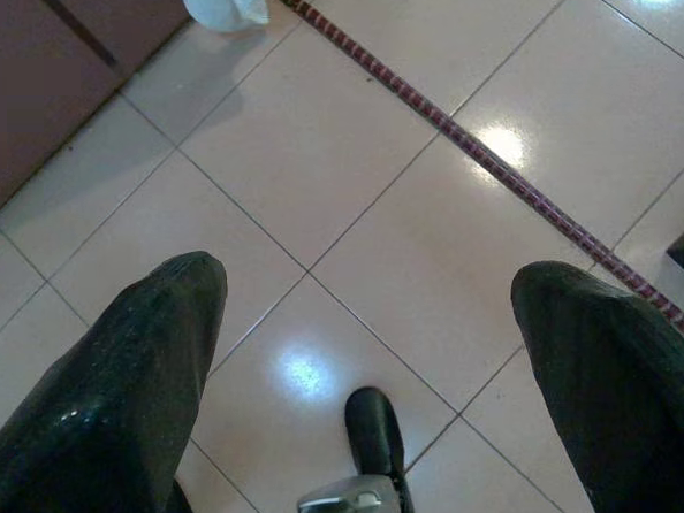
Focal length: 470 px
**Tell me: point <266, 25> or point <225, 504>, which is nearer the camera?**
Point <225, 504> is closest.

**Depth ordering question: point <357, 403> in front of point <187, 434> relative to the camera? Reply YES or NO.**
NO

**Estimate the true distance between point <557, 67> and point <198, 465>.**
About 80.6 centimetres, straight-line.

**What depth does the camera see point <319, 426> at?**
Close to 66.3 centimetres.

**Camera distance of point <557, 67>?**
I'd say 71.4 centimetres.

